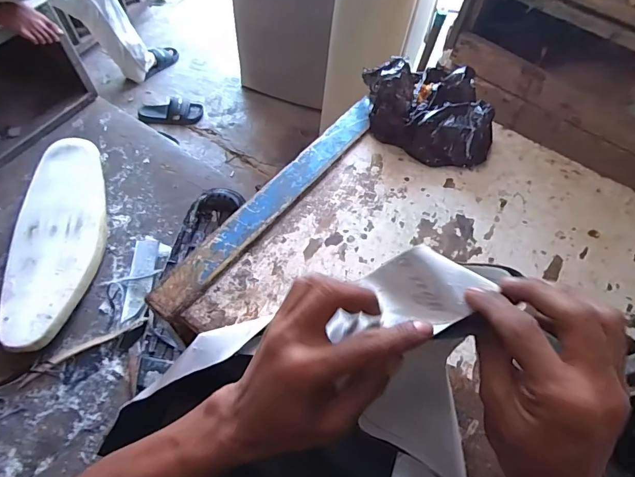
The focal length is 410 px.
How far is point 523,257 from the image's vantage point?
0.57 meters

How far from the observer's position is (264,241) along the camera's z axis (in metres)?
0.56

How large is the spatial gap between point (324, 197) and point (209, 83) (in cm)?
153.8

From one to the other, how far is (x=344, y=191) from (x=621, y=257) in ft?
1.30

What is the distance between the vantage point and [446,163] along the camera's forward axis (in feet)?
2.11

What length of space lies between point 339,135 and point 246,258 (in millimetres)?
262

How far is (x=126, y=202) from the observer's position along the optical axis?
4.540ft

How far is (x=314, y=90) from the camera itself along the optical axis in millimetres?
1681

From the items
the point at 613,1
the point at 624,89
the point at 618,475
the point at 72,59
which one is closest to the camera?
the point at 618,475

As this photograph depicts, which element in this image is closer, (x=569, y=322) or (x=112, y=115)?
(x=569, y=322)

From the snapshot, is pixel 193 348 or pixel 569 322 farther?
pixel 193 348

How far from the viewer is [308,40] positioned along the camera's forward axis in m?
1.56

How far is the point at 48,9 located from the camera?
1.32 metres

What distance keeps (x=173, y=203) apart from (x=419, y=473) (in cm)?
120.8

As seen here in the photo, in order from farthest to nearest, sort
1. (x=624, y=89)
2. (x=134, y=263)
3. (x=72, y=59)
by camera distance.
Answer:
(x=72, y=59), (x=134, y=263), (x=624, y=89)

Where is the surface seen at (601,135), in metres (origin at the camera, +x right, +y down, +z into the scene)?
(0.493, -0.179, 0.723)

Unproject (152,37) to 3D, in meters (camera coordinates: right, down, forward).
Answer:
(-0.875, -1.061, 2.130)

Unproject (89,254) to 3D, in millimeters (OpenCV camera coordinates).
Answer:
(-693, 47, 1219)

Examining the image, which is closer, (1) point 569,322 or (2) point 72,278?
(1) point 569,322

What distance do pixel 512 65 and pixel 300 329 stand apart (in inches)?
28.16

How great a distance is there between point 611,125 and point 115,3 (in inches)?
69.34

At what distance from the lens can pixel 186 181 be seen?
1434 mm

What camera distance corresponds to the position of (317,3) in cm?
144.7
